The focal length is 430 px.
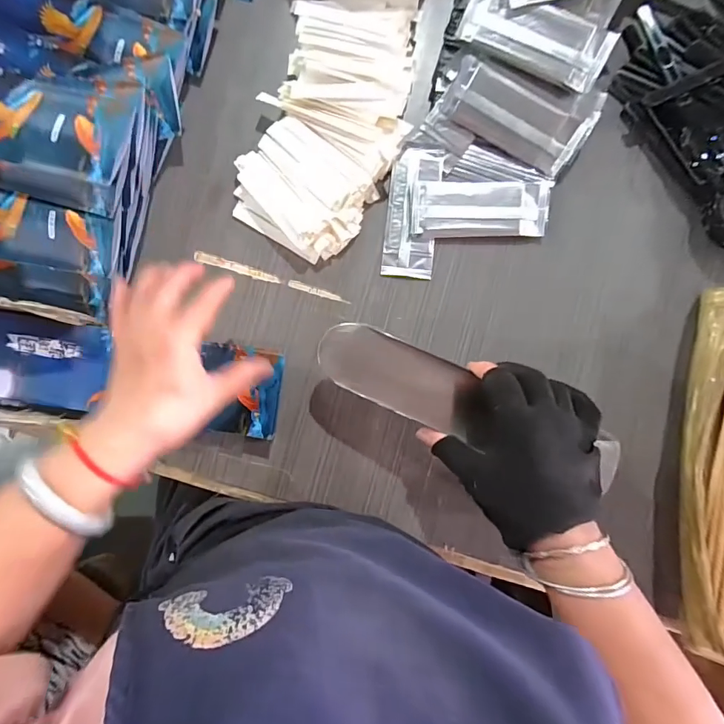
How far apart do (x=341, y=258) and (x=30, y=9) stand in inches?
14.58

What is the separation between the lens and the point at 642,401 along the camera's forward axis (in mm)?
426

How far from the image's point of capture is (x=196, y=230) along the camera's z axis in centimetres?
39.0

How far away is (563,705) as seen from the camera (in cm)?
20.2

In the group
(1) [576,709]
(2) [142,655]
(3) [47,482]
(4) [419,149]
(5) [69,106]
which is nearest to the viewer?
(2) [142,655]

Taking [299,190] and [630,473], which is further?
[630,473]

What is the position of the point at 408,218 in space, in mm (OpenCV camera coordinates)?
(41, -135, 400)

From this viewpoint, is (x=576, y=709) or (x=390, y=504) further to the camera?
(x=390, y=504)

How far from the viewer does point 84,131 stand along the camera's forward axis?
318 mm

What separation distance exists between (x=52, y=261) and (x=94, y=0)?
0.797 ft

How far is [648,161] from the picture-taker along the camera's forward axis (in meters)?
0.424

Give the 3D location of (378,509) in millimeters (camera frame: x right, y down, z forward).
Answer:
(12, 135, 401)

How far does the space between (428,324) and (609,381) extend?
174 millimetres

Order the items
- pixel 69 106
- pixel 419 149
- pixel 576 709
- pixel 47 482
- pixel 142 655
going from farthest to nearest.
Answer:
1. pixel 419 149
2. pixel 69 106
3. pixel 47 482
4. pixel 576 709
5. pixel 142 655

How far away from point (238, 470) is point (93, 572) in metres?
0.843

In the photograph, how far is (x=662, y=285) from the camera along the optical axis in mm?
429

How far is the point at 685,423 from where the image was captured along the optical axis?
0.403 metres

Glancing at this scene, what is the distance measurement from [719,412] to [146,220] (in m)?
0.526

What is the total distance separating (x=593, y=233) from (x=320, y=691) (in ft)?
1.383

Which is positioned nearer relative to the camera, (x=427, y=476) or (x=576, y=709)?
(x=576, y=709)

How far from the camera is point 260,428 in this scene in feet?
1.215

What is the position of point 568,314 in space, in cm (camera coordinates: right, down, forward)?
(18.9, -4.6, 41.9)

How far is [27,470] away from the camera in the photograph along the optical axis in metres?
0.243
